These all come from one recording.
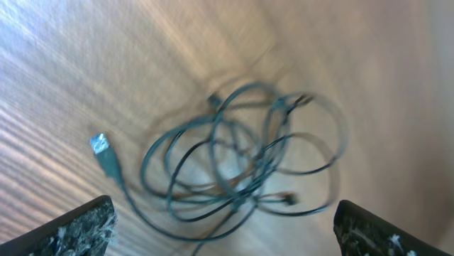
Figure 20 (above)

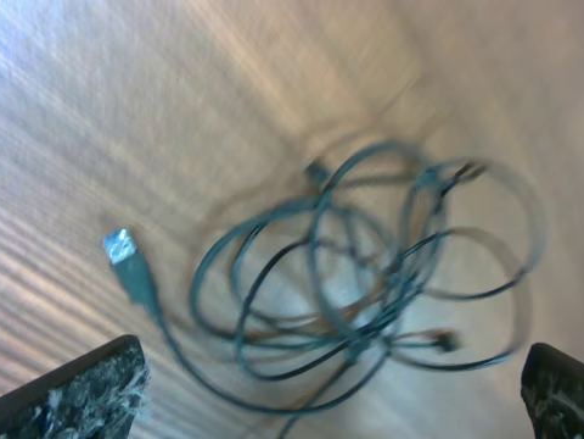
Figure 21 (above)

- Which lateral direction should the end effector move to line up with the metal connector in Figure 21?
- left
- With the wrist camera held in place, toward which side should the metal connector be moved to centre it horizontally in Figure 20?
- right
